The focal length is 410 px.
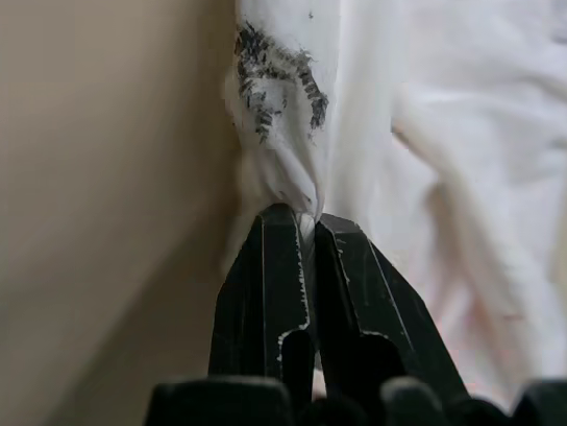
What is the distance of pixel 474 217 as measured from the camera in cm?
15.1

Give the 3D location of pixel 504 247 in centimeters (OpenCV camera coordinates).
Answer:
(8.2, 1.3, 15.5)

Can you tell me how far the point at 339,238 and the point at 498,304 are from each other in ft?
0.380

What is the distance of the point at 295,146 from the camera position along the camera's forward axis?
81 mm

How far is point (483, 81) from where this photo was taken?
6.45 inches

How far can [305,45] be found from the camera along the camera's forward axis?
0.263 ft

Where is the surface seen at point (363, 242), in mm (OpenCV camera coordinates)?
(14, 5, 76)

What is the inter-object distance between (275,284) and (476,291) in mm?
118

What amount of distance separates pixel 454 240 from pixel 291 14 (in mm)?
108

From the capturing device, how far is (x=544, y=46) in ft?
0.602

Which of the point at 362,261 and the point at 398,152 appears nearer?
the point at 362,261

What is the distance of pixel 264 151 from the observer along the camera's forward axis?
81 millimetres

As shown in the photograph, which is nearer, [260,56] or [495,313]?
[260,56]

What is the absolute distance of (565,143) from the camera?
20.3cm

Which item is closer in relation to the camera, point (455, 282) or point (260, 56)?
point (260, 56)

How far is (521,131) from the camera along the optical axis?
0.585ft

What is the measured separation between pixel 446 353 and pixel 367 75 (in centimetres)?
7.9

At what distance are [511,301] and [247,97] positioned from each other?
0.452 ft

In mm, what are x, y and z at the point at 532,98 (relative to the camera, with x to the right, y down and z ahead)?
(109, -50, 182)

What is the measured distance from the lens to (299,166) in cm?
8.2
